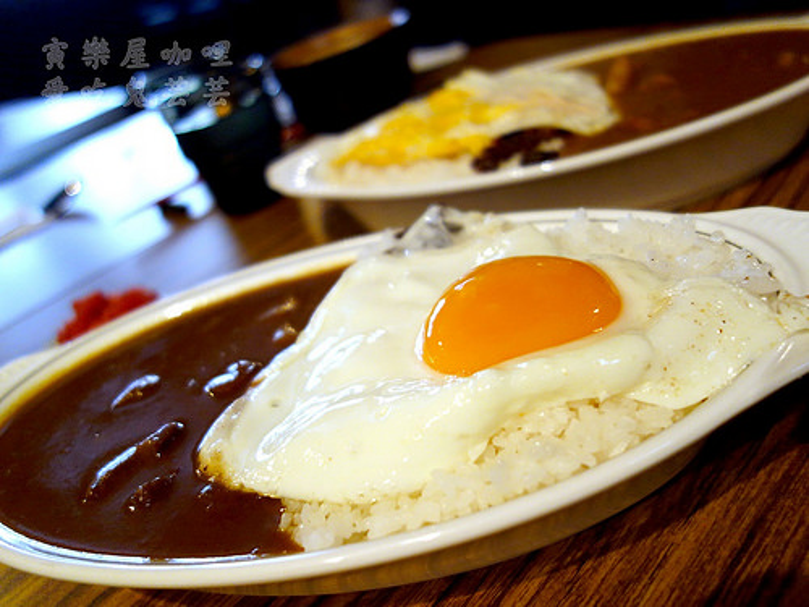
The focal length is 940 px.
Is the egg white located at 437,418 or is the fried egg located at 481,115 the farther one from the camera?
My answer is the fried egg.
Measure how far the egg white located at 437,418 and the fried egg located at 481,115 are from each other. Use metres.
roughly 0.208m
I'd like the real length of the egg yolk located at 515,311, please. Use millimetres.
close to 46mm
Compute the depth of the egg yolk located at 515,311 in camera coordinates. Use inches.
The camera is 8.5in from the egg yolk located at 515,311.
